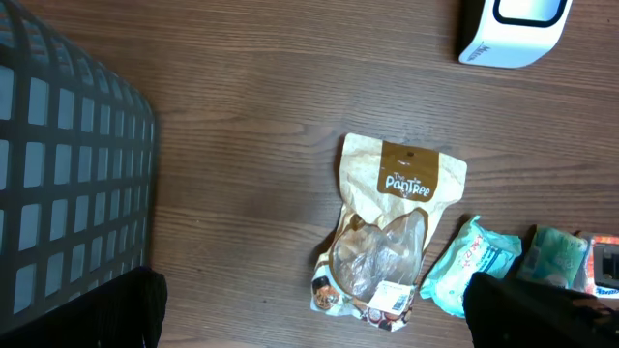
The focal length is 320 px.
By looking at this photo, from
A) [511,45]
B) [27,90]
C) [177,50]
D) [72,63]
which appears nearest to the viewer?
[27,90]

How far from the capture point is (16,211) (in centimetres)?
16.9

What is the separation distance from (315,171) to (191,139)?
0.160 metres

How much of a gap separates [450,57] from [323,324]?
374 millimetres

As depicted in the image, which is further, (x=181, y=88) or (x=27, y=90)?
(x=181, y=88)

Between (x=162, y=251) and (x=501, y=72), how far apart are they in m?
0.484

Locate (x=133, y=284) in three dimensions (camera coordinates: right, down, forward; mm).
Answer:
(-48, 30, 84)

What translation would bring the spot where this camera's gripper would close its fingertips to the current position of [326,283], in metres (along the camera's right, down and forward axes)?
(0.019, 0.092, 0.265)

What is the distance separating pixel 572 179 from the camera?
398 mm

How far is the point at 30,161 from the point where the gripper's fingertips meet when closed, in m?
0.181

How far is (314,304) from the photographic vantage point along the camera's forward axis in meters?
0.358

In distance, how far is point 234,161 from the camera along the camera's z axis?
0.393m

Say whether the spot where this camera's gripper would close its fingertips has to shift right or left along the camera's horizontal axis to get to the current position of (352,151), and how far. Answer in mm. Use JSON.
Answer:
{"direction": "right", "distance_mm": 49}

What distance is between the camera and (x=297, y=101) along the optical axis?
392mm

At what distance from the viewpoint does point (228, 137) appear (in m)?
0.392

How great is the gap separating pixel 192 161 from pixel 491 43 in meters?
0.371

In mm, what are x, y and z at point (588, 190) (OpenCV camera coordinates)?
(356, 21, 398)

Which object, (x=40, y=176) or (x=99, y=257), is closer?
(x=40, y=176)

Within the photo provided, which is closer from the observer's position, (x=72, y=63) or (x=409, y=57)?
(x=72, y=63)

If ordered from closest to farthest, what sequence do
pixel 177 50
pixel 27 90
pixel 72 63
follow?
1. pixel 27 90
2. pixel 72 63
3. pixel 177 50

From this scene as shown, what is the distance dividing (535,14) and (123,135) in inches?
16.78

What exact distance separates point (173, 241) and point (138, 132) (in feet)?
0.491

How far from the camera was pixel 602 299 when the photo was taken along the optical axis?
39.9 cm

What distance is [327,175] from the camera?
1.295ft

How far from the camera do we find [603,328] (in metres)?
0.258

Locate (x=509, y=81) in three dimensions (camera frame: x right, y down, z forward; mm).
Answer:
(251, -118, 394)

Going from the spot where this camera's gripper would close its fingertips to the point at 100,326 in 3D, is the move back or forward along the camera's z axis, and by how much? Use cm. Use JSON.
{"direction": "back", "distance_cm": 2.4}
